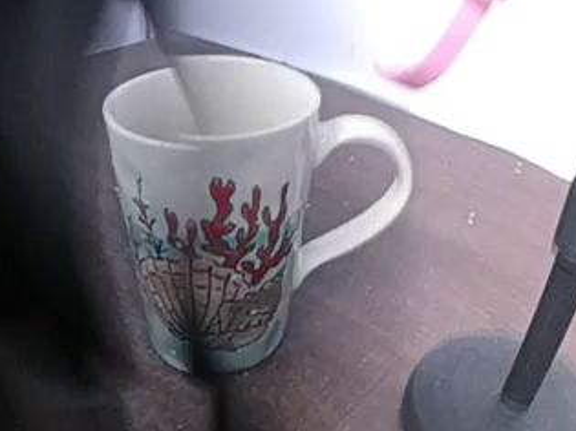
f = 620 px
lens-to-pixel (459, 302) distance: 373 millimeters
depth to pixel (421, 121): 588 millimeters
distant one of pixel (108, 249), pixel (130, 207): Pixel (108, 249)
